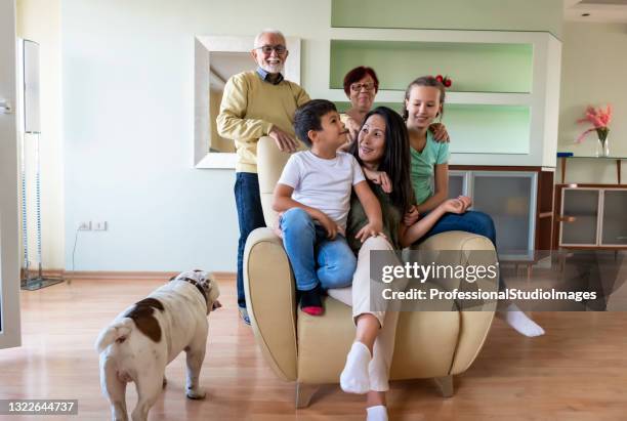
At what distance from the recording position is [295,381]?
5.48 ft

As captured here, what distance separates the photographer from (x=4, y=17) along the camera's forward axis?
2.03 metres

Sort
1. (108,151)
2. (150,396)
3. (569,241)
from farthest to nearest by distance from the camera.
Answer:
(569,241), (108,151), (150,396)

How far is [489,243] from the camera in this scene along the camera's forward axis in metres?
1.67

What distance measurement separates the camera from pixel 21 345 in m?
2.14

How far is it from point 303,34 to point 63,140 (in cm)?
197

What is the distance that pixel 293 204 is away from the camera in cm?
172

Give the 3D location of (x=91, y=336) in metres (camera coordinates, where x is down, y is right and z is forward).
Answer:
(0.60, -1.06, 2.35)

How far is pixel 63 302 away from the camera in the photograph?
9.90ft

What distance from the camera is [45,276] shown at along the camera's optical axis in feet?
12.3

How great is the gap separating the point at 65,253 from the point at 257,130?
2.28m

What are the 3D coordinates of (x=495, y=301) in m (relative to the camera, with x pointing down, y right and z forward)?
(0.31, 0.61, 1.66)

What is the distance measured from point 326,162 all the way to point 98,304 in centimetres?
195

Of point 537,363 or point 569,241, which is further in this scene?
point 569,241

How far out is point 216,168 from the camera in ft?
12.3

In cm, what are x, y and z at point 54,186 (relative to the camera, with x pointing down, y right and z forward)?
(-18, -198, 379)

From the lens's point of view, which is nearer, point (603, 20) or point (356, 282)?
point (356, 282)

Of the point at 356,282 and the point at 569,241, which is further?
the point at 569,241

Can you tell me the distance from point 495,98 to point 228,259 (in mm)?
2417

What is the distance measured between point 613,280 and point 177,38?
3.75 meters

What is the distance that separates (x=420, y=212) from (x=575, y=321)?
4.81 feet

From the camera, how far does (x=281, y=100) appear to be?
8.39 ft

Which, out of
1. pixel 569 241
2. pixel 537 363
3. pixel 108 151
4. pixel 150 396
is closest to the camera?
pixel 150 396
